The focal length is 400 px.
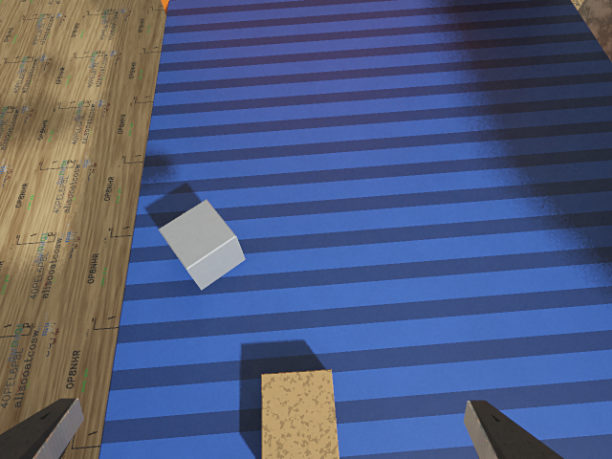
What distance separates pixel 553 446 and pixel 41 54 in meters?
1.924

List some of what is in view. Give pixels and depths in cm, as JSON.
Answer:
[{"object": "box", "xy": [298, 415], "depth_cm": 29.1}, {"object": "block", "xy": [203, 244], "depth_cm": 33.9}]

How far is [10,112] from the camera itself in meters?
1.400

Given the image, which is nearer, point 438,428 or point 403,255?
point 438,428

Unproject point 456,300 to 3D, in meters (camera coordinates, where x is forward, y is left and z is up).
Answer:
(0.361, -0.136, -0.064)

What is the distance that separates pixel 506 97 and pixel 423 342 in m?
0.322

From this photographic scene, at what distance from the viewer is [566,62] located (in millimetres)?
506

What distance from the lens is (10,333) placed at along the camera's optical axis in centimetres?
102.0

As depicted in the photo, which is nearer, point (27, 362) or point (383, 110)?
point (383, 110)

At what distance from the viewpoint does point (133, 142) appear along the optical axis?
1.316m

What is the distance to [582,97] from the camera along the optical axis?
0.477 metres

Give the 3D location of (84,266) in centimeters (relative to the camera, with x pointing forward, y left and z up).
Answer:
(110.5, 61.1, -10.2)

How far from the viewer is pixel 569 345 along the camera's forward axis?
13.34 inches

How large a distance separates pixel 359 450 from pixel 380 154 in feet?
0.953

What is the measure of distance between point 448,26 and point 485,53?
6.8cm

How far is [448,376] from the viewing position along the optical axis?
33.0 cm

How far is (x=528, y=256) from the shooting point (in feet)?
1.244

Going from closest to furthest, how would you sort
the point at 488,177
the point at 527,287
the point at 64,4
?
the point at 527,287 → the point at 488,177 → the point at 64,4
